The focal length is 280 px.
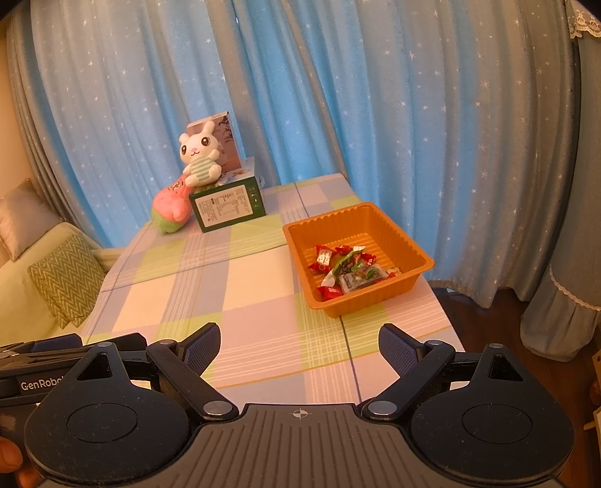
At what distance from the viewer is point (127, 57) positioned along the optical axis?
76.7cm

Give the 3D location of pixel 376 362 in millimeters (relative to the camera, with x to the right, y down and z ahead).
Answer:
(112, 147, 379)

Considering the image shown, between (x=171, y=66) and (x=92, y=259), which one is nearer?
(x=171, y=66)

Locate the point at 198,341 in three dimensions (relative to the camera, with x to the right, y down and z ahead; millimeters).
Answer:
(-40, 32, 102)

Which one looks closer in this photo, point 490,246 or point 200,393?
point 200,393

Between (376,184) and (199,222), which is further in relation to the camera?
(376,184)

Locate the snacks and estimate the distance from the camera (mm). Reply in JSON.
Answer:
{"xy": [348, 268], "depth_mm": 527}

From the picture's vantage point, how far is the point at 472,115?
79.9 centimetres

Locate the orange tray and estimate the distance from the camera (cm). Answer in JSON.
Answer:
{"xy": [412, 277], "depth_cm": 41.7}

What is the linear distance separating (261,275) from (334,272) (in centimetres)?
17.4

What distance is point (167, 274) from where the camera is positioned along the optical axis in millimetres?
679

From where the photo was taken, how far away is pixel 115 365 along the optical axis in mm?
67

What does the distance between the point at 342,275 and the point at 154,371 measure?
44.9 centimetres

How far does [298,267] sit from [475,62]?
3.137ft

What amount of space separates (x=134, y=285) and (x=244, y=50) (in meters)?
0.834

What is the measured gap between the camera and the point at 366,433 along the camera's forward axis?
0.049 metres

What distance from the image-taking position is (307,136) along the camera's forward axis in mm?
1009

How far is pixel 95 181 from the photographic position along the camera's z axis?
1219mm

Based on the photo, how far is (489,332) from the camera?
1130 mm
